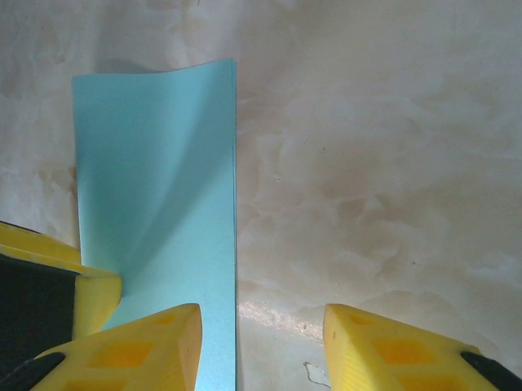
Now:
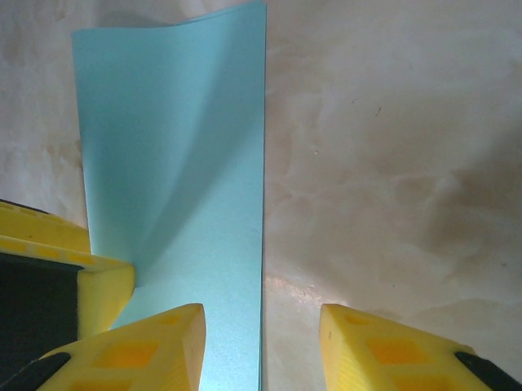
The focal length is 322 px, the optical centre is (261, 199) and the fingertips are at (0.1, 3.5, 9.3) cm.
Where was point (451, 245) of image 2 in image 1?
[378, 250]
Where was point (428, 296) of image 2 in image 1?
[364, 291]
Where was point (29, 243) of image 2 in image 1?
[31, 253]
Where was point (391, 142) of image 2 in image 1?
[333, 173]
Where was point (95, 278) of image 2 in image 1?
[90, 284]
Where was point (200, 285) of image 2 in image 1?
[182, 289]
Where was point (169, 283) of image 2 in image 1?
[153, 290]
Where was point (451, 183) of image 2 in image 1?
[375, 204]
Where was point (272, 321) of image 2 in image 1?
[245, 318]
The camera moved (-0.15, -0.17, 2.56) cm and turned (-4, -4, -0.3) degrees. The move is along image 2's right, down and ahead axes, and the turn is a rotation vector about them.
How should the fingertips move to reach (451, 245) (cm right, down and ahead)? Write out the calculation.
In image 1: (378, 250)
Lens distortion: small
Corrected for the turn = (378, 250) rotated by (4, 4, 0.3) degrees = (403, 229)
Disparity in x = 403 - 451 = -48 px
Pixels from centre = 403 - 261 = 142 px
Depth = (focal length · move right - pixels from centre · move ahead) / disparity = (322 · (-0.15) - 142 · 2.56) / (-48) = (-48.3 - 363.52) / (-48) = -411.82 / (-48) = 8.6 cm
Right of the camera = (x - centre x) · depth / focal length = (451 - 261) · 8.6 / 322 = 5.1 cm
Down from the camera = (y - centre y) · depth / focal length = (245 - 199) · 8.6 / 322 = 1.2 cm
From the fingertips = (right, down, depth) - fingertips = (5.1, 1.2, 8.6) - (0.1, 3.5, 9.3) = (5.0, -2.3, -0.7) cm
Between the fingers? no
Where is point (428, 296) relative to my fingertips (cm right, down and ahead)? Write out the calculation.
In image 1: (364, 291)
Lens distortion: small
Corrected for the turn = (364, 291) rotated by (4, 4, 0.3) degrees = (387, 270)
Disparity in x = 387 - 428 = -41 px
Pixels from centre = 387 - 261 = 126 px
Depth = (focal length · move right - pixels from centre · move ahead) / disparity = (322 · (-0.15) - 126 · 2.56) / (-41) = (-48.3 - 322.56) / (-41) = -370.86 / (-41) = 9.0 cm
Right of the camera = (x - centre x) · depth / focal length = (428 - 261) · 9.0 / 322 = 4.7 cm
Down from the camera = (y - centre y) · depth / focal length = (296 - 199) · 9.0 / 322 = 2.7 cm
From the fingertips = (right, down, depth) - fingertips = (4.7, 2.7, 9.0) - (0.1, 3.5, 9.3) = (4.6, -0.8, -0.3) cm
Between the fingers? maybe
